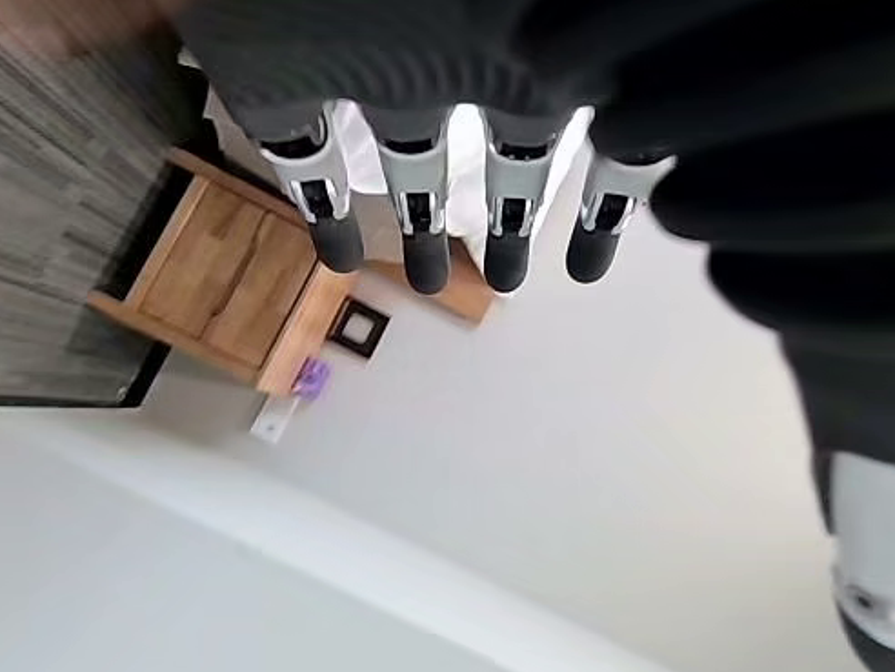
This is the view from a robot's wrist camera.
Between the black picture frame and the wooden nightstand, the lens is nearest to the wooden nightstand.
